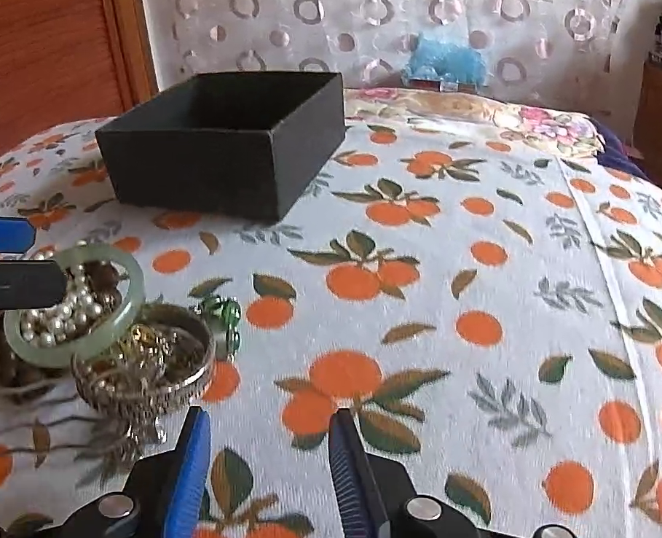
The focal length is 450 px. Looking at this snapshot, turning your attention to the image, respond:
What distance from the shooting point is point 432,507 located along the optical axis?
0.239 feet

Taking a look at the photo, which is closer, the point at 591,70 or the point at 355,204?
the point at 355,204

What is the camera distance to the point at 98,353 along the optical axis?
15.9cm

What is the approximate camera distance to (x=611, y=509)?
0.396ft

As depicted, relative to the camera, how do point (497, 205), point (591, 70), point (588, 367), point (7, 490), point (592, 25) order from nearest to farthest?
1. point (7, 490)
2. point (588, 367)
3. point (497, 205)
4. point (592, 25)
5. point (591, 70)

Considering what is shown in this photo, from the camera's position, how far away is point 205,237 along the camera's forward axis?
251 millimetres

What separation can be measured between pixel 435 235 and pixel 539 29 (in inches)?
78.59

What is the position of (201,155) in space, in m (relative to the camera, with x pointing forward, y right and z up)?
(0.241, -0.071, 0.065)

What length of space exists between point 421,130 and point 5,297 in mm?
326

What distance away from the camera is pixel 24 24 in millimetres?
835

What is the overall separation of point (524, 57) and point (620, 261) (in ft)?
6.426

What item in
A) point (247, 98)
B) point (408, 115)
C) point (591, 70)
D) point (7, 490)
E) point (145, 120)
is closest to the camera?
point (7, 490)

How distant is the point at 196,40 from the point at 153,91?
38.5 cm

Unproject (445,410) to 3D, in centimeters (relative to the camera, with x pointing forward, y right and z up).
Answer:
(15.9, 4.4, -5.2)

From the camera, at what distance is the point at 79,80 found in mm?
1096

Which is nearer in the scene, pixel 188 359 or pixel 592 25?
pixel 188 359

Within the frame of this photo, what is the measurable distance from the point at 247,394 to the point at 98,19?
55.91 inches

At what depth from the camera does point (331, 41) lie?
1.965m

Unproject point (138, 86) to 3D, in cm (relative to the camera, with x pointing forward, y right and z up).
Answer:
(137.8, -64.9, 65.7)

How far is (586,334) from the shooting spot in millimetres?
186

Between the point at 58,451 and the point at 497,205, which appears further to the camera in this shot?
the point at 497,205

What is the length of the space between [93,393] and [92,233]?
15.6 centimetres

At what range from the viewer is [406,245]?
23.8 cm
